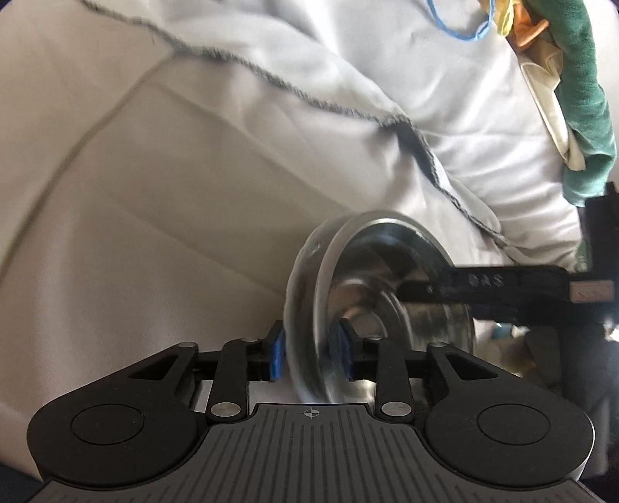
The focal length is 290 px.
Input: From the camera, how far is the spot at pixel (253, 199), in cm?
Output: 21.3 cm
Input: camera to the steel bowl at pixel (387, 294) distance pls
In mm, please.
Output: 203 mm
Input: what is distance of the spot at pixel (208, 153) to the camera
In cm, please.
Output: 20.6 cm
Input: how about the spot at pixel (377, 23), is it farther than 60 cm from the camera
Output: nope
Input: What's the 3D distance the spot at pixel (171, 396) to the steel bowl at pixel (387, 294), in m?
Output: 0.169 m
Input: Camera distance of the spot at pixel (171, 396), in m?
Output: 0.061 m
